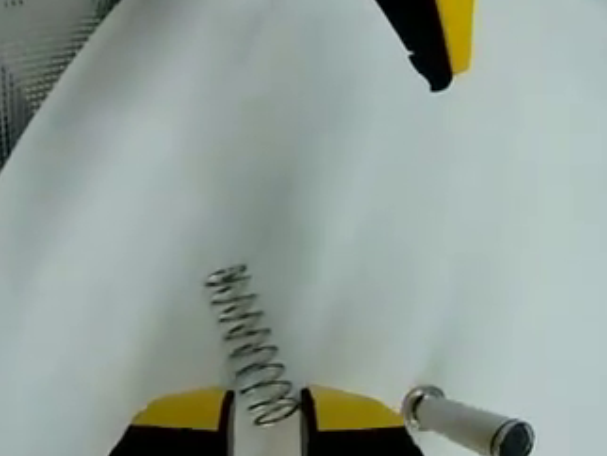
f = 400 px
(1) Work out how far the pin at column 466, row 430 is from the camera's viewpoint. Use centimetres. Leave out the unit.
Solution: 8.2
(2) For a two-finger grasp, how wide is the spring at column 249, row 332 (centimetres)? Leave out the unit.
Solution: 1.6
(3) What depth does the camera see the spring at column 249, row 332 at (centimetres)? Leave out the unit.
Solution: 13.1
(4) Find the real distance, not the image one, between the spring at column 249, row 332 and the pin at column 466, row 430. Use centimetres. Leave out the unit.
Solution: 7.6
